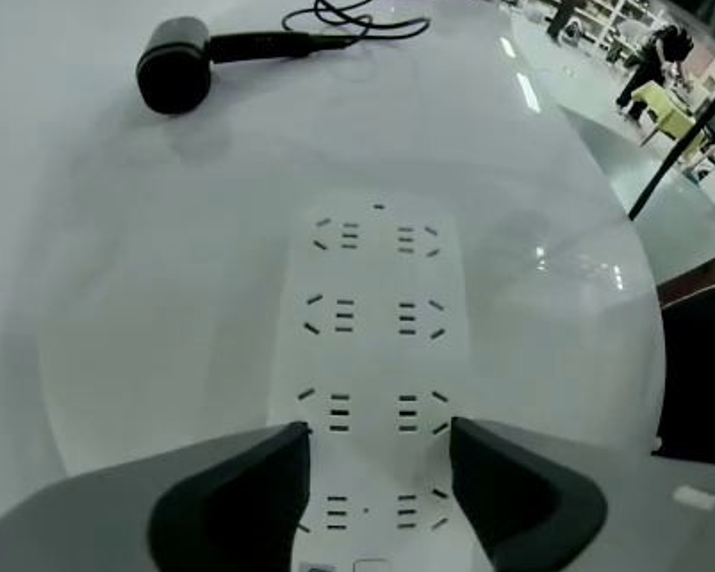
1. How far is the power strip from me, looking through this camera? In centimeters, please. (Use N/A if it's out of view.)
10.9
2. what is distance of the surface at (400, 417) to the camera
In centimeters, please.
9.8
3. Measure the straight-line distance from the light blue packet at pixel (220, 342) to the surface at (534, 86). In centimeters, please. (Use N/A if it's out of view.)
N/A
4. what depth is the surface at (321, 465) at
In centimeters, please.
9.3
